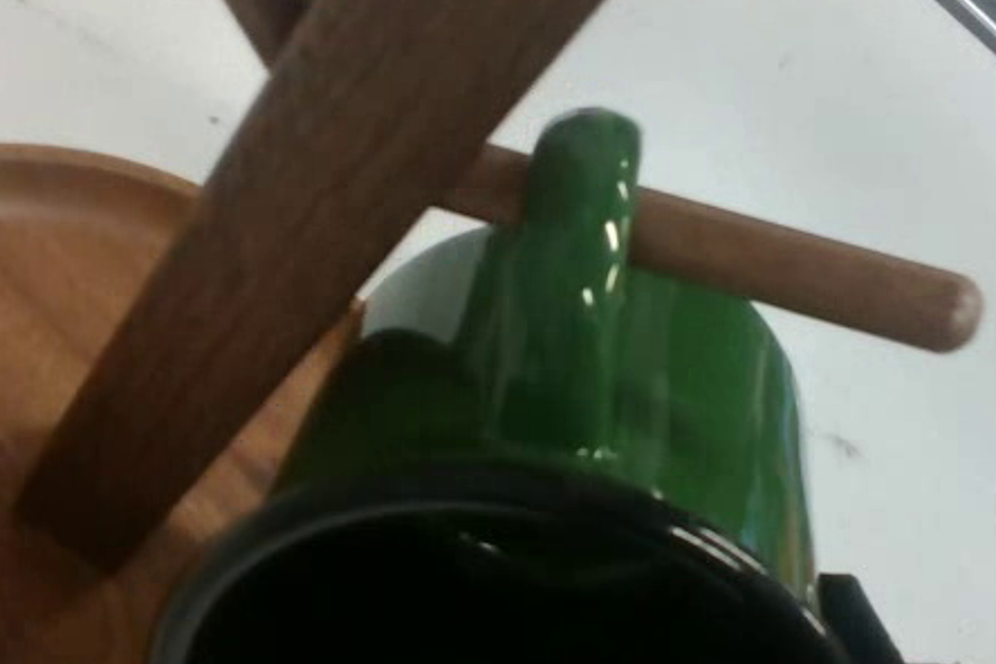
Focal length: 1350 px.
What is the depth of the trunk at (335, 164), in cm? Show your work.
Real span ≈ 2.2 cm
Endpoints: (256, 99), (411, 226)
Span in the image = √((411 − 256)² + (226 − 99)²) = 200 px
Distance from the camera = focal length × real span / span in the image = 1350 × 2.2 / 200 = 14.9 cm
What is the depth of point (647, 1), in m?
0.44
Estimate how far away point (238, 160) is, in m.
0.16
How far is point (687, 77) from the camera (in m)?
0.43
